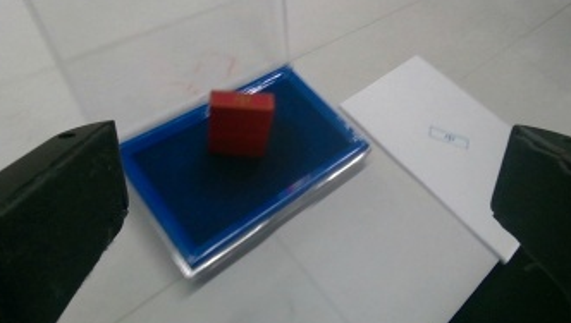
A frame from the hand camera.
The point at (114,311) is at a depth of 6.9 in.
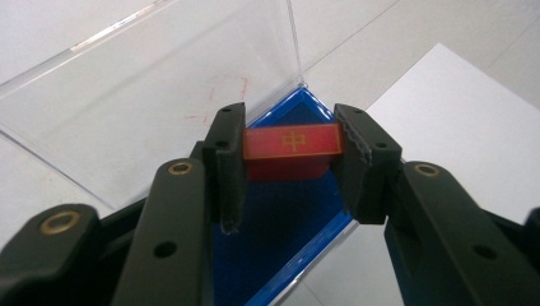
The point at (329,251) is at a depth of 6.3 in.
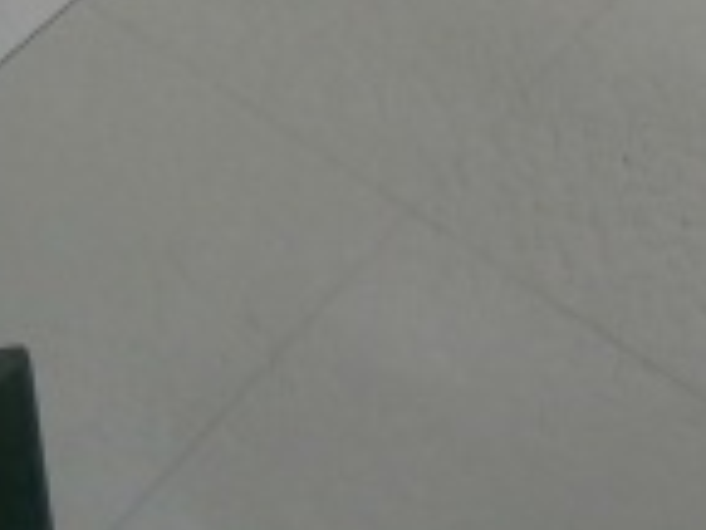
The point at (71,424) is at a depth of 7.6 in.
